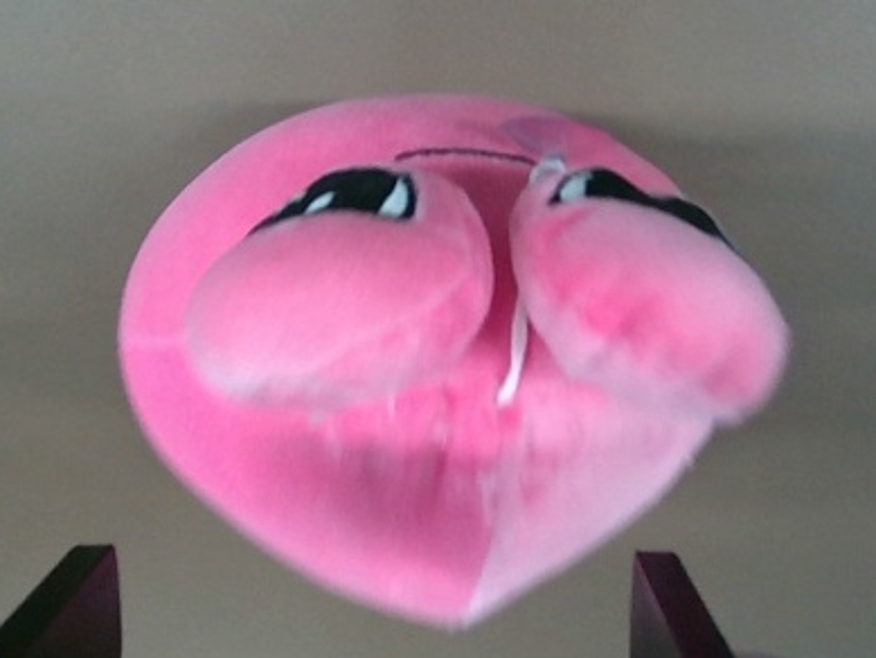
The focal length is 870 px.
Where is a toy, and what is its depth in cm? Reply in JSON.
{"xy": [451, 357], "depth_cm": 15.9}
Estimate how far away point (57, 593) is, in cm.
13.0
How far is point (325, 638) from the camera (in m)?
0.37
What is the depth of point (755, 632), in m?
0.37
